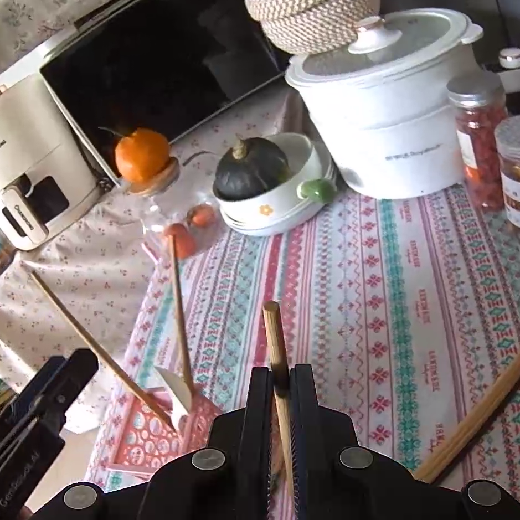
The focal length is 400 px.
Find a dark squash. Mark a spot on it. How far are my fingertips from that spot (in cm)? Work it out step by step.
Where the fingertips would meet: at (283, 375), depth ≈ 12.9 cm
Dark squash: at (252, 167), depth ≈ 51.3 cm
Forward = object depth - fingertip depth = 51.3 - 12.9 = 38.4 cm
Right of the fingertips ≈ -3.7 cm
Down from the fingertips ≈ -16.5 cm
Total distance = √(forward² + right² + down²) = √(38.4² + (-3.7)² + (-16.5)²) = 42.0 cm
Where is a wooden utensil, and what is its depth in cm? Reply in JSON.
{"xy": [173, 245], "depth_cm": 60.3}
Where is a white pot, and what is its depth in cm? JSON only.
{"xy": [376, 97], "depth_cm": 38.0}
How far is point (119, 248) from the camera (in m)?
0.76
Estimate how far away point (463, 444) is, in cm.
26.0
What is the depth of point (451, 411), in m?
0.29
